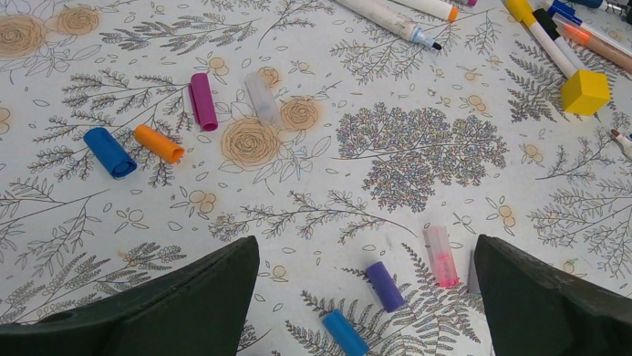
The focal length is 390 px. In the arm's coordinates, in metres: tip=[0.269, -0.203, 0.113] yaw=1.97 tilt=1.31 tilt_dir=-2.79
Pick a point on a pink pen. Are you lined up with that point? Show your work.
Pink pen: at (441, 260)
Where the gripper would land if it went straight down: (337, 295)
Error right in the picture ≈ 0.066 m
Error up in the picture ≈ 0.022 m
Picture right, in the arm's axes = (cos(yaw), sin(yaw)) = (cos(1.97), sin(1.97)) = (-0.389, 0.921)
Picture up, in the arm's axes = (-sin(yaw), cos(yaw)) = (-0.921, -0.389)
Move = error right × picture right + error up × picture up = 0.066 × (-0.389, 0.921) + 0.022 × (-0.921, -0.389) = (-0.046, 0.052) m
Goal = tip + move = (0.269, -0.203) + (-0.046, 0.052) = (0.223, -0.151) m
Distance to move = √((-0.046)² + 0.052²) = 0.069 m
Lined up (within 0.02 m)? 0.069 ≥ 0.02, so no
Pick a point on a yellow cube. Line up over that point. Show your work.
Yellow cube: at (585, 89)
Where the gripper would land if it went straight down: (337, 295)
Error right in the picture ≈ 0.188 m
Error up in the picture ≈ 0.160 m
Picture right, in the arm's axes = (cos(yaw), sin(yaw)) = (cos(1.97), sin(1.97)) = (-0.389, 0.921)
Picture up, in the arm's axes = (-sin(yaw), cos(yaw)) = (-0.921, -0.389)
Move = error right × picture right + error up × picture up = 0.188 × (-0.389, 0.921) + 0.160 × (-0.921, -0.389) = (-0.220, 0.111) m
Goal = tip + move = (0.269, -0.203) + (-0.220, 0.111) = (0.049, -0.092) m
Distance to move = √((-0.220)² + 0.111²) = 0.246 m
Lined up already (within 0.02 m)? 0.246 ≥ 0.02, so no
